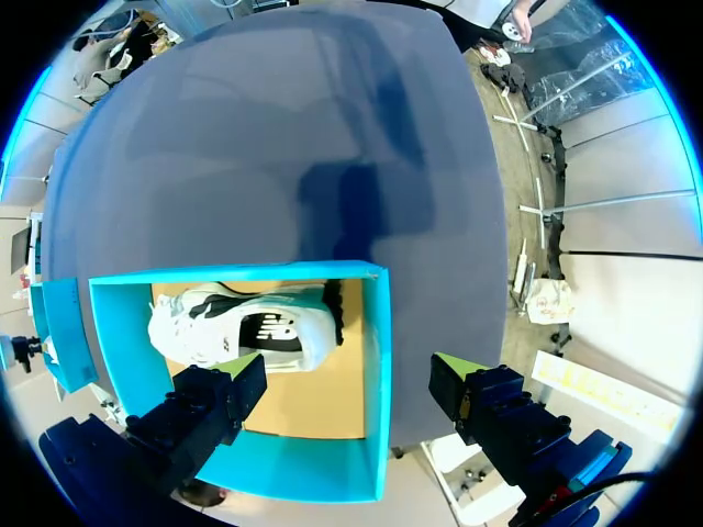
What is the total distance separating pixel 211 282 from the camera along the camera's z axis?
0.895 ft

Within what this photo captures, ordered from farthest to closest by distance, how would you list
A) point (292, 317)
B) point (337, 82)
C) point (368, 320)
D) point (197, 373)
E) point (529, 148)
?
point (529, 148), point (337, 82), point (368, 320), point (292, 317), point (197, 373)

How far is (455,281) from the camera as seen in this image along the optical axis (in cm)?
31.1

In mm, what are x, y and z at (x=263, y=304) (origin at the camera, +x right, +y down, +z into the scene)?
(-83, 34, 210)

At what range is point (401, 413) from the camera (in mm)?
323

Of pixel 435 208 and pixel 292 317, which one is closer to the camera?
pixel 292 317

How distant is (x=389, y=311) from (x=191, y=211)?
0.325 meters

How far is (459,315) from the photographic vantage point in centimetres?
31.5

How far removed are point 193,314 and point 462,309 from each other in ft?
1.195

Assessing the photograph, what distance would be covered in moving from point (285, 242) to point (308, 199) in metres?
0.065

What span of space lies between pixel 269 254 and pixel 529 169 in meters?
1.638

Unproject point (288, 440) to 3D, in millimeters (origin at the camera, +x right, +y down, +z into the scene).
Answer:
(-103, 290, 303)

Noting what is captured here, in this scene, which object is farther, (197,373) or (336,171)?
(336,171)

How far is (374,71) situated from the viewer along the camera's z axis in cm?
28.7

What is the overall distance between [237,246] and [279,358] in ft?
0.545

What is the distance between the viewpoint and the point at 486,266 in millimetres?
312

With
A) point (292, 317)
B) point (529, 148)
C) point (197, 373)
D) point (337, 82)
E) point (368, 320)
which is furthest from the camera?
point (529, 148)

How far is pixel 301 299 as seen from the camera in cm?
23.7

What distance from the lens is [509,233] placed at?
3.620 feet

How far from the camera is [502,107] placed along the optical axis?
1.040 m

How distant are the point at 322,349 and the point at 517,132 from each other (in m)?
1.759

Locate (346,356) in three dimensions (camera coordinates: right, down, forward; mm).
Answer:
(-4, 122, 308)

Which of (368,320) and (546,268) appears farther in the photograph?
(546,268)
